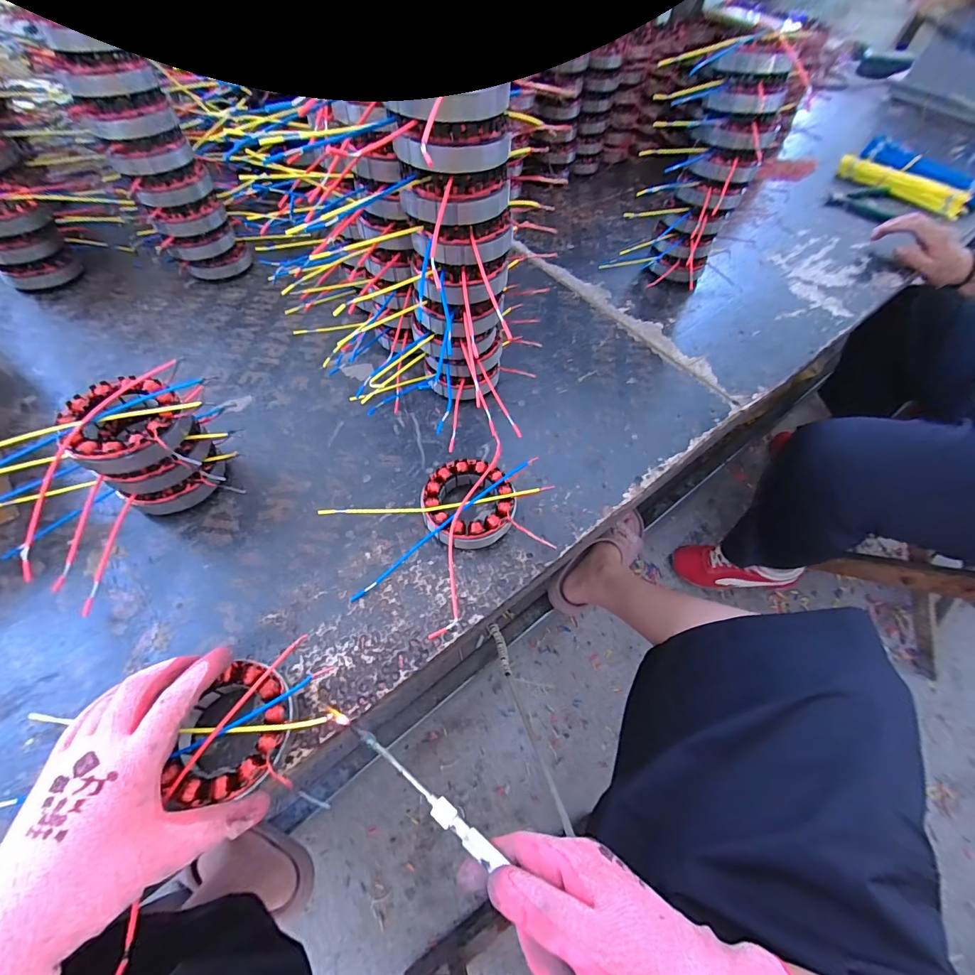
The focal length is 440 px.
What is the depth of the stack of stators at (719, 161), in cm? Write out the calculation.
Edge pixels: (749, 38), (670, 283)
Physical size ≈ 34.4 cm
Size in pixels = √((749 − 670)² + (283 − 38)²) = 257 px
Distance = focal length × physical size ÷ size in pixels = 440 × 34.4 ÷ 257 = 58.9 cm
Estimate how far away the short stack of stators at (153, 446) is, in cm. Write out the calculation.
Edge pixels: (77, 394), (210, 497)
Physical size ≈ 15.1 cm
Size in pixels = √((210 − 77)² + (497 − 394)²) = 168 px
Distance = focal length × physical size ÷ size in pixels = 440 × 15.1 ÷ 168 = 39.5 cm
